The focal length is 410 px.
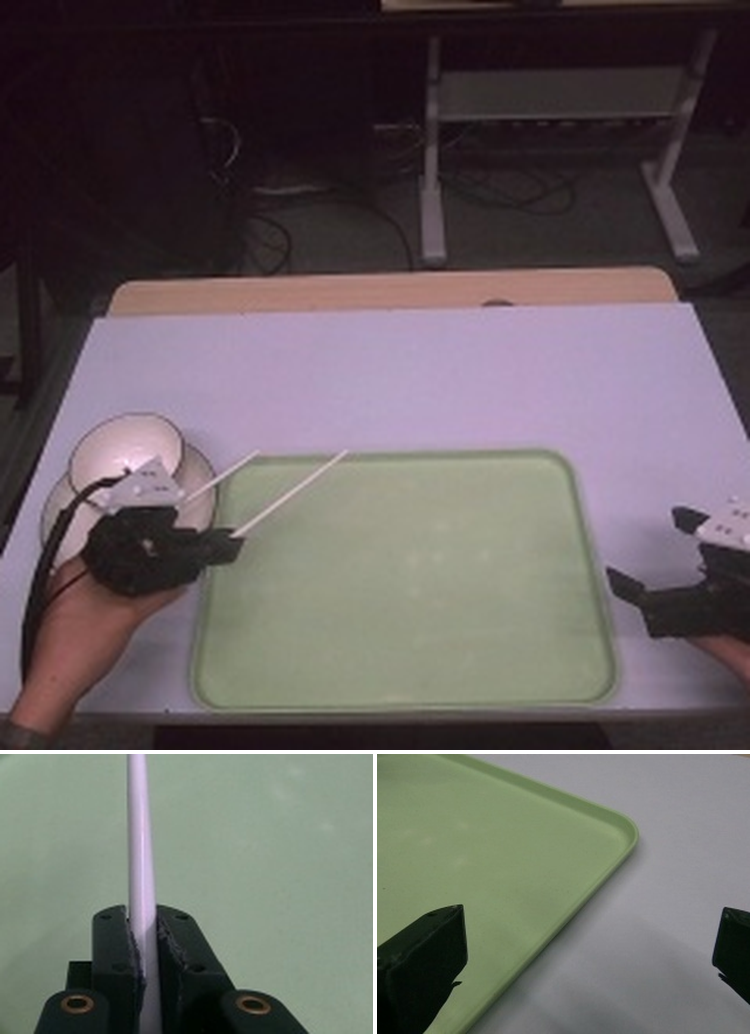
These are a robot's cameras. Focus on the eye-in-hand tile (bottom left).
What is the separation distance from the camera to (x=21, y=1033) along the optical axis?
13.8 centimetres

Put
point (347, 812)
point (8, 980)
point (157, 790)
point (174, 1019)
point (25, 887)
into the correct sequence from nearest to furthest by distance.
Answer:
point (174, 1019) < point (8, 980) < point (25, 887) < point (157, 790) < point (347, 812)

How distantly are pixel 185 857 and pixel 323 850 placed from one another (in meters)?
0.080

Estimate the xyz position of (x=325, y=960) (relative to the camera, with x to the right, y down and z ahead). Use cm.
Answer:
(6.2, 3.1, 20.0)

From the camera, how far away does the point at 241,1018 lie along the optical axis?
0.069 metres

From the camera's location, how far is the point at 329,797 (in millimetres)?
262

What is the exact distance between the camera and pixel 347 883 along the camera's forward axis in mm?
230

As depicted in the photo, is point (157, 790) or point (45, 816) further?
point (157, 790)

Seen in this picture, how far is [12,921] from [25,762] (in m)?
0.095

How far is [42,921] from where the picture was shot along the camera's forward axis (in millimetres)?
163

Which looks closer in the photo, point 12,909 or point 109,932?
point 109,932

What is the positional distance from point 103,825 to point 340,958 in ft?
0.421

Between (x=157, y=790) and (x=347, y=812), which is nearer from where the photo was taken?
(x=157, y=790)

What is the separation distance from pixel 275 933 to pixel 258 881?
2.8 centimetres

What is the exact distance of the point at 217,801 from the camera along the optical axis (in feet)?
0.763

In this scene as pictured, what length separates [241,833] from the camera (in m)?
0.225

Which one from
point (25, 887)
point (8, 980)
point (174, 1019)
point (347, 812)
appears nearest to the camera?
point (174, 1019)

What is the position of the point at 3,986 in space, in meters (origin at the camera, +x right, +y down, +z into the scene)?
(-0.070, 0.036, 0.144)

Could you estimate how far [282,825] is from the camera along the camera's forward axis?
23.8 centimetres

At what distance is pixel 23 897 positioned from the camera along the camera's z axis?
0.166m

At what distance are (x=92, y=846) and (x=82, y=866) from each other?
0.043 ft

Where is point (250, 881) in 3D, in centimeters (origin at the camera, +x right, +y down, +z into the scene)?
(3.0, -0.6, 21.0)

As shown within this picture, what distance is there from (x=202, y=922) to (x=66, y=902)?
2.45 inches
